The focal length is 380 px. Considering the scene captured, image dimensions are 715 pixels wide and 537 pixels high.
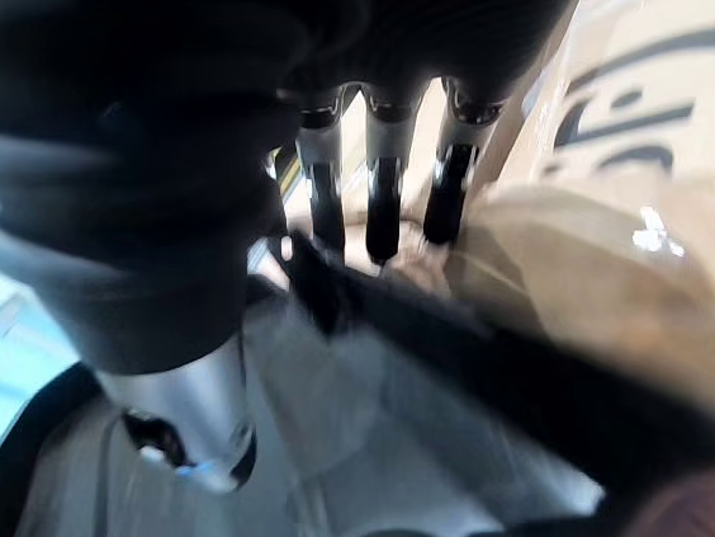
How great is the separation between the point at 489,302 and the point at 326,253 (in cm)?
6.0

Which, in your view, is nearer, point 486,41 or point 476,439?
point 486,41

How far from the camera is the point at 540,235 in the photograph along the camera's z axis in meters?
0.127

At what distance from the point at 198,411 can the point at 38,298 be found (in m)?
0.035

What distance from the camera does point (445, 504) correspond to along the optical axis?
0.282 feet

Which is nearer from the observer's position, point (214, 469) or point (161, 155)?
point (161, 155)

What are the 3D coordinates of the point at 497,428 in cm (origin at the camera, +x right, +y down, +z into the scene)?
(3.1, 3.6, 8.6)

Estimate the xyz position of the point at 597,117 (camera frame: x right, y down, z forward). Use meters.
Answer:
(0.085, -0.053, 0.136)

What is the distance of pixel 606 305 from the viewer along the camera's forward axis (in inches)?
2.96

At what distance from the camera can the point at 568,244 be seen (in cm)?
9.3

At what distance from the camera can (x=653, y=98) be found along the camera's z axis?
0.125 m

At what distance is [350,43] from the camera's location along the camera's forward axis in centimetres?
5.5

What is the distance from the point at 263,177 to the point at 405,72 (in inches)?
1.18

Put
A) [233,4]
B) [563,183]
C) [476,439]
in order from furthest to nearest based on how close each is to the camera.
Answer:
[563,183] > [476,439] > [233,4]

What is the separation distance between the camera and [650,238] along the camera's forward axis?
0.245ft

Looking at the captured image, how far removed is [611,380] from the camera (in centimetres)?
6.9

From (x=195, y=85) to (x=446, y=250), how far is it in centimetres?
11.6

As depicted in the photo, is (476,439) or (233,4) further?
(476,439)

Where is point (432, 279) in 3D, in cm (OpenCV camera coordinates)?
(2.9, 0.4, 14.5)

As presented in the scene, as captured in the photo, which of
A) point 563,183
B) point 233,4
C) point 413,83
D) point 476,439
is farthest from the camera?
point 563,183

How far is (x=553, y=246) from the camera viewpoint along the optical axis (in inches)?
4.83

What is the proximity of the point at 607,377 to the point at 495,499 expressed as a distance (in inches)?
1.32

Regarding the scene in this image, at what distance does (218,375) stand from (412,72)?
2.66 inches
